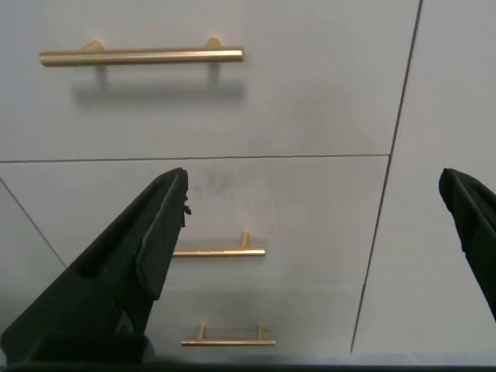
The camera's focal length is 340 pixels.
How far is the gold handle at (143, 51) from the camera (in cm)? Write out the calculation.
True size ≈ 15.0 cm
Endpoints: (39, 54), (243, 49)
Size in pixels = √((243 - 39)² + (54 - 49)²) = 204 px
Depth = focal length · true size / size in pixels = 340 · 15.0 / 204 = 25.0 cm
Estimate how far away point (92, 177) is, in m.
0.35
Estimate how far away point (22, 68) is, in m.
0.27
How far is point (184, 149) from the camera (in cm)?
33.6
